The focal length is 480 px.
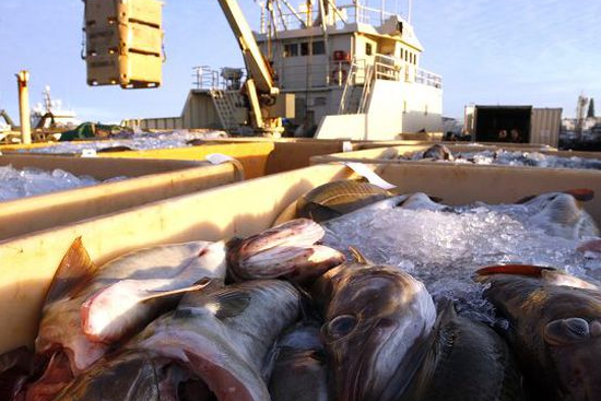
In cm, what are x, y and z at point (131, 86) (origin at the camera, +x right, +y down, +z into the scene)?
(-334, -225, 974)

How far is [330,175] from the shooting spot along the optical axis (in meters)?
4.16

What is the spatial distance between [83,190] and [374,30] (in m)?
20.8

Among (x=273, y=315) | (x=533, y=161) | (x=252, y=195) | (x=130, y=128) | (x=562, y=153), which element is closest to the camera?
(x=273, y=315)

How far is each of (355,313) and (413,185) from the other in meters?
2.94

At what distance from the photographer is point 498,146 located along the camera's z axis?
8.19 metres

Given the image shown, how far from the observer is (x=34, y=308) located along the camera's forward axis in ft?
5.13

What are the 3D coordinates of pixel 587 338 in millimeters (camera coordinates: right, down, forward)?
(724, 347, 1185)

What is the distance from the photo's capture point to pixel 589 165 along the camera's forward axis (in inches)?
202

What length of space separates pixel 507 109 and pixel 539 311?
16.7 metres

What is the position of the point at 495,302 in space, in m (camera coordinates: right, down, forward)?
(0.70, 0.36, 1.69)

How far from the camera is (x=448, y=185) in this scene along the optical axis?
404 cm

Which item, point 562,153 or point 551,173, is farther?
point 562,153

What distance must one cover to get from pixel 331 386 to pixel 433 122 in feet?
78.6

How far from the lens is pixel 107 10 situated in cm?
868

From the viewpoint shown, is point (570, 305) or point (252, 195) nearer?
point (570, 305)

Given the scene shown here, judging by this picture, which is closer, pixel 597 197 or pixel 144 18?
pixel 597 197

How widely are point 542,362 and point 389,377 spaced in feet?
1.38

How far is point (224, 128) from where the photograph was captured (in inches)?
844

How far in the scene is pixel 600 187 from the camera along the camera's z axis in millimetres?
3577

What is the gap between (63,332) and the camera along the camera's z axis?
138 centimetres

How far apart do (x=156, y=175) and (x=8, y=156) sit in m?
2.29

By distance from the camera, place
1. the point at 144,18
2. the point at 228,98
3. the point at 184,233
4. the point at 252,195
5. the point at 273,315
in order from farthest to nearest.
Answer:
the point at 228,98 > the point at 144,18 > the point at 252,195 > the point at 184,233 > the point at 273,315
